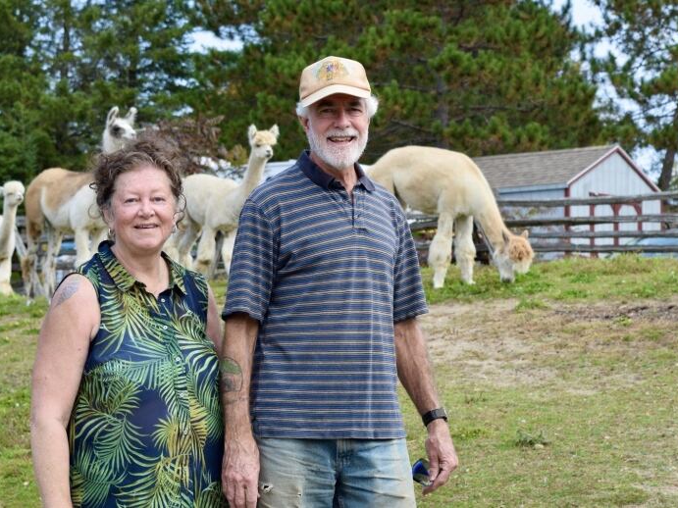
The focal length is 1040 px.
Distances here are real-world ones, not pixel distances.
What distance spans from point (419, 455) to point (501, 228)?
7.82 metres

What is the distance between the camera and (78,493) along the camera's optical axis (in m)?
2.88

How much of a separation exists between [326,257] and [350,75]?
1.95 feet

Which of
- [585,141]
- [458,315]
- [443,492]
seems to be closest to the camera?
[443,492]

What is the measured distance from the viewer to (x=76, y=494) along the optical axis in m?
2.88

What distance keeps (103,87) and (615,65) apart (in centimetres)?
1530

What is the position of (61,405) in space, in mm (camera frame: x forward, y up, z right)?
(2832, -413, -756)

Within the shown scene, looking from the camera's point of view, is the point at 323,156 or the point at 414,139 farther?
the point at 414,139

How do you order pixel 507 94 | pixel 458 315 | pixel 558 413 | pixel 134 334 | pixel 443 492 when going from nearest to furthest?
pixel 134 334, pixel 443 492, pixel 558 413, pixel 458 315, pixel 507 94

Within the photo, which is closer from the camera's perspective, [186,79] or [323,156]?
[323,156]

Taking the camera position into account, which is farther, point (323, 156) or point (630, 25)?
point (630, 25)

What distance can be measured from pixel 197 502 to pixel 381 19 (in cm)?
2708

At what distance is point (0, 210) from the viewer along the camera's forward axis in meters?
29.3

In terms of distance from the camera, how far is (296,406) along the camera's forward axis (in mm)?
3126

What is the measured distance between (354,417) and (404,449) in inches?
11.0

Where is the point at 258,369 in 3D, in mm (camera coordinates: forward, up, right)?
(3184, -352, -246)

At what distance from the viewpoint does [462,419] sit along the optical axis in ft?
25.0

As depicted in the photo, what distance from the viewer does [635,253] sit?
54.9ft

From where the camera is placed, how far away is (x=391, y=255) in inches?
133

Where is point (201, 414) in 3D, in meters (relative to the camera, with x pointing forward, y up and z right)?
(3.02, -0.46, -0.40)

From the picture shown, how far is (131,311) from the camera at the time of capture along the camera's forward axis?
117 inches

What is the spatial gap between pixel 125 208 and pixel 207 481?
83cm

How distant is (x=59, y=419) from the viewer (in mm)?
2826
